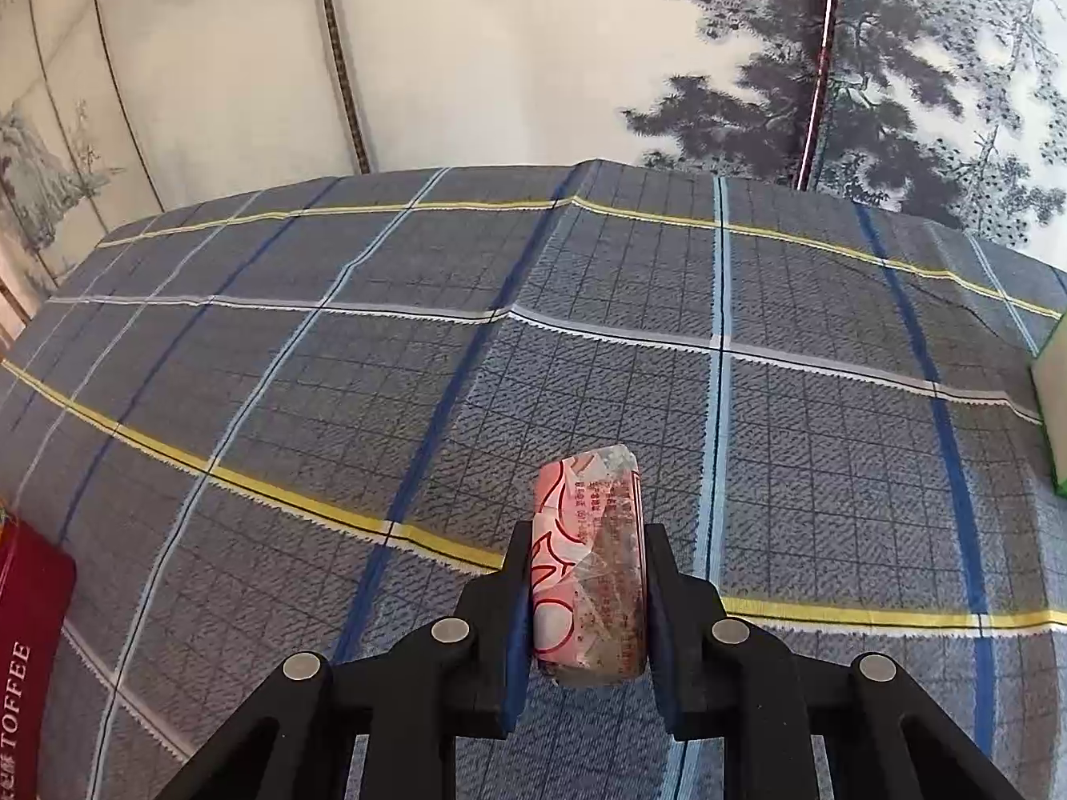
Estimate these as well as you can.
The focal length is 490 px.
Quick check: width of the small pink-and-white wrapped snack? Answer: Around 24 mm.
